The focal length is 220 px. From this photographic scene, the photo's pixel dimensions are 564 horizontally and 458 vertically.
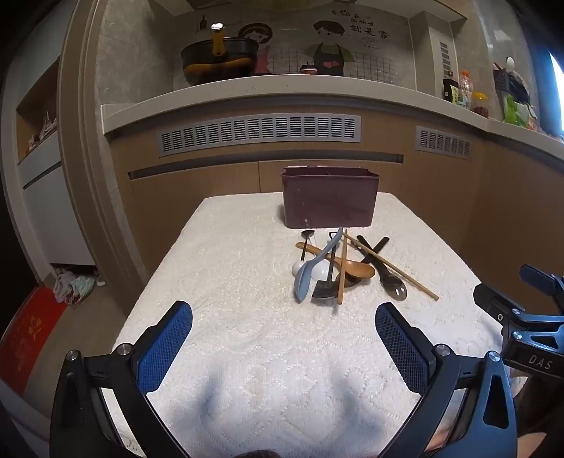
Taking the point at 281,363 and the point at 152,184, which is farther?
the point at 152,184

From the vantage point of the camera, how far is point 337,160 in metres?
0.570

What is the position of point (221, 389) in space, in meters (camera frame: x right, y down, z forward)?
(-0.055, 0.137, 0.157)

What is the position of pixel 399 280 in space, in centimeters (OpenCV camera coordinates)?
(16.2, 5.8, 26.7)

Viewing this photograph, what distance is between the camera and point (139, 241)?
0.681 metres

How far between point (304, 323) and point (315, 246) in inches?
5.76

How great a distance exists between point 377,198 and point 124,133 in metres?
0.790

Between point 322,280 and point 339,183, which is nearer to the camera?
point 322,280

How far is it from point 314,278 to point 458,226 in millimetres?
784

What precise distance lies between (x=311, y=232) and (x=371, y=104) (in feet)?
1.375

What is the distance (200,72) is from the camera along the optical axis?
1.800 feet

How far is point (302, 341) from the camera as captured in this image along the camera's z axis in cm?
20.5

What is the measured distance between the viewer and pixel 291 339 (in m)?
0.208

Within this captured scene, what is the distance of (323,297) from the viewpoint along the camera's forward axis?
24.1 cm

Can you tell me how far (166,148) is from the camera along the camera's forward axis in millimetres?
529

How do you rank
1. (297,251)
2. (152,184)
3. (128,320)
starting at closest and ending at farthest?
(128,320)
(297,251)
(152,184)

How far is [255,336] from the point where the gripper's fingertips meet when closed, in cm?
11.1

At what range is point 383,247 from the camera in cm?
34.6

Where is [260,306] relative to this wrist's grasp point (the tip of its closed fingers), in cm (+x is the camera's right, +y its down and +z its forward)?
(-2.6, 4.7, 12.0)

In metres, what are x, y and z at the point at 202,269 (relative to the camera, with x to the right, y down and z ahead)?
(-0.123, 0.048, 0.314)

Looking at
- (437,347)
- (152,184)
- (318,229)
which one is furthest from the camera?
(152,184)

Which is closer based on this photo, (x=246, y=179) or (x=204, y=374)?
(x=204, y=374)

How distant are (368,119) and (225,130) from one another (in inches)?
15.43

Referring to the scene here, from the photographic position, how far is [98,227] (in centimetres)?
50.5

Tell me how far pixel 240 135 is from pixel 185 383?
1.816ft

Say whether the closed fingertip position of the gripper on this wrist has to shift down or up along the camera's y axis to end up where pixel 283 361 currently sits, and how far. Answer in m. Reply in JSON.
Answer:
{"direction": "down", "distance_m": 0.084}

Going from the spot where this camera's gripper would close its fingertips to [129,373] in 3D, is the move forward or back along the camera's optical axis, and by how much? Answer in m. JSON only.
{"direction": "back", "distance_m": 0.081}
